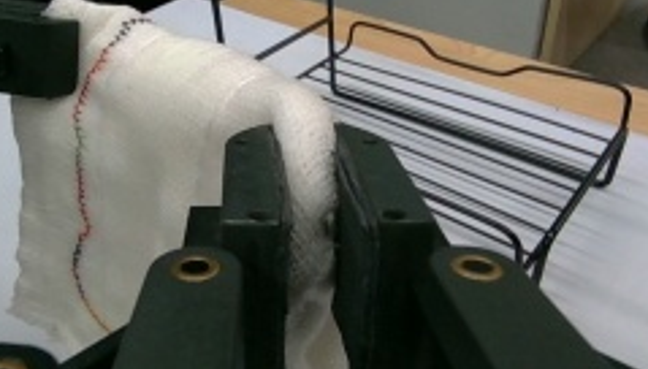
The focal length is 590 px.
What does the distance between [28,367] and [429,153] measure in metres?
0.36

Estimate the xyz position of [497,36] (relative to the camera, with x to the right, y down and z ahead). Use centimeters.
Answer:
(44.1, -38.2, 154.9)

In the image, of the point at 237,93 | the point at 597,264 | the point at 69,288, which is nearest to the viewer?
the point at 237,93

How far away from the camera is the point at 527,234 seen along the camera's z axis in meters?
0.34

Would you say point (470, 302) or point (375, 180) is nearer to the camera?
point (470, 302)

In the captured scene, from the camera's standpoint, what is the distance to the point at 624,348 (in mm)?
283

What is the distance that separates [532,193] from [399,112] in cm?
11.3

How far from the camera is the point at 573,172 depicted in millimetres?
376

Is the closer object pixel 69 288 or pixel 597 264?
pixel 69 288

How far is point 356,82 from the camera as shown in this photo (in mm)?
471

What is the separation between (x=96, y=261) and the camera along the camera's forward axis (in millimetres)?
176

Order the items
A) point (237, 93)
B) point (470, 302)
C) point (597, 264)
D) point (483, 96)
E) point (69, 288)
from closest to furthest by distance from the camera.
point (470, 302)
point (237, 93)
point (69, 288)
point (597, 264)
point (483, 96)

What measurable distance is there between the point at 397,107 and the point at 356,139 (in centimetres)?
34.8

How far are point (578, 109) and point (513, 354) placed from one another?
0.44m

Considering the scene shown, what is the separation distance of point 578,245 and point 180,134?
262mm

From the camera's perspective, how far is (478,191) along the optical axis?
1.202 feet

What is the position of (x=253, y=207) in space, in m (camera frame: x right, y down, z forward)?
(-0.009, 0.003, 0.078)

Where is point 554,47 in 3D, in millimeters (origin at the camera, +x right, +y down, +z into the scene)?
(569, -344, 1521)

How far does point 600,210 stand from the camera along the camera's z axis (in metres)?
0.35

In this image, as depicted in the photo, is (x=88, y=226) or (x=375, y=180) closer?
(x=375, y=180)

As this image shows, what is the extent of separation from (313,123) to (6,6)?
0.12m

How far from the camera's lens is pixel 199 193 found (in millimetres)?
134

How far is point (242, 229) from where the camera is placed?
0.07 metres
